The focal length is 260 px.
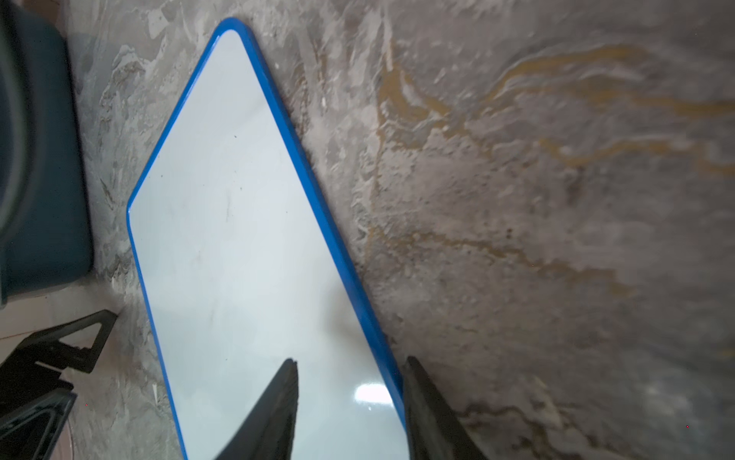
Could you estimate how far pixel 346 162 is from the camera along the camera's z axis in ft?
0.355

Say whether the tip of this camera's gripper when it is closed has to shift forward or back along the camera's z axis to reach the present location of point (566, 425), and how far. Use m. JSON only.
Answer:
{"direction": "back", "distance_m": 0.023}

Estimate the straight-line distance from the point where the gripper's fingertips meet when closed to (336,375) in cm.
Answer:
2.8

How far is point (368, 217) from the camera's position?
4.09 inches

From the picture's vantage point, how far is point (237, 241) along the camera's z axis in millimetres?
152

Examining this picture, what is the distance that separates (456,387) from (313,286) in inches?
2.72

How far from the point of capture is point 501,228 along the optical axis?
7.9 cm

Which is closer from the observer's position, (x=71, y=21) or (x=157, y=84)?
(x=157, y=84)

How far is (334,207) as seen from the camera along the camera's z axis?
113 mm

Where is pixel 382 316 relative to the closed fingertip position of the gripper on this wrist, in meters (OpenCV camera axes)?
(0.011, -0.017, 0.008)

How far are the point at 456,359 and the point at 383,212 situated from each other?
55 millimetres

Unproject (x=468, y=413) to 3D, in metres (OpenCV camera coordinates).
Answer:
(0.039, 0.059, 0.087)

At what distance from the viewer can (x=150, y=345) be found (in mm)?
239

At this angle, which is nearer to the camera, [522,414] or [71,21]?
[522,414]

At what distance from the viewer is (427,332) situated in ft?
0.305

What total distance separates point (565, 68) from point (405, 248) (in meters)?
0.066

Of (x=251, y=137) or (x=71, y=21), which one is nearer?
(x=251, y=137)

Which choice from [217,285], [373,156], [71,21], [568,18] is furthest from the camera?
[71,21]

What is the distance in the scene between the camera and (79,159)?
332mm

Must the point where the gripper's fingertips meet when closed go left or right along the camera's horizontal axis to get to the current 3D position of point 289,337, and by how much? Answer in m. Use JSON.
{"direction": "left", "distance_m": 0.033}

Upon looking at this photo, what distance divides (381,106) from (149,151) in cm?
21.8

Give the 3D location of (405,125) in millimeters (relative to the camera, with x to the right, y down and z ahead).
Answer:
(19, -34, 93)

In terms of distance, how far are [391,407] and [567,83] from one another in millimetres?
117

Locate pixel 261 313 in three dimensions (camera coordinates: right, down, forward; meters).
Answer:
(-0.051, 0.045, 0.144)

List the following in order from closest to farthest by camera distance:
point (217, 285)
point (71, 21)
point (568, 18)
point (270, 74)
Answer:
point (568, 18), point (270, 74), point (217, 285), point (71, 21)

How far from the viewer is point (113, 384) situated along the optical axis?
0.311m

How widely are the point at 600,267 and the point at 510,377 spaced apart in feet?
0.128
